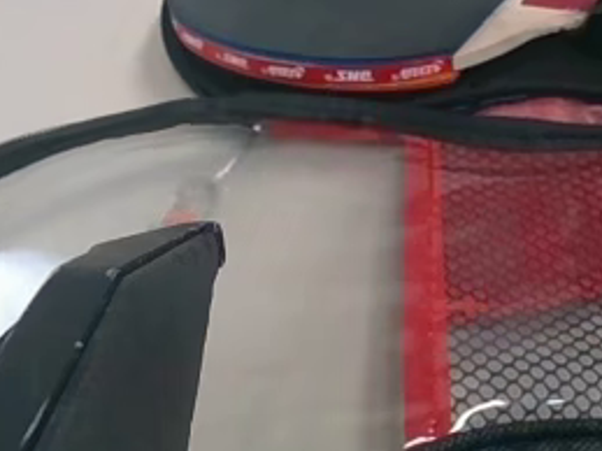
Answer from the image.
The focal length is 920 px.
<question>distance camera the case at pixel (591, 245)
No need to be exact.</question>
<answer>approx. 25 centimeters</answer>
<question>Verify: the spot at pixel (3, 382) has smaller depth from the camera than the spot at pixel (470, 80). Yes or no?</question>
<answer>yes</answer>
<question>If I'm looking through this camera, how far away is the spot at pixel (156, 117)? No need to be exact.</question>
<answer>approx. 35 centimeters</answer>
<question>If you measured straight from the case at pixel (591, 245) to the spot at pixel (166, 77) with a ruler, what would you get? No need to be exact.</question>
<answer>approx. 20 centimeters</answer>
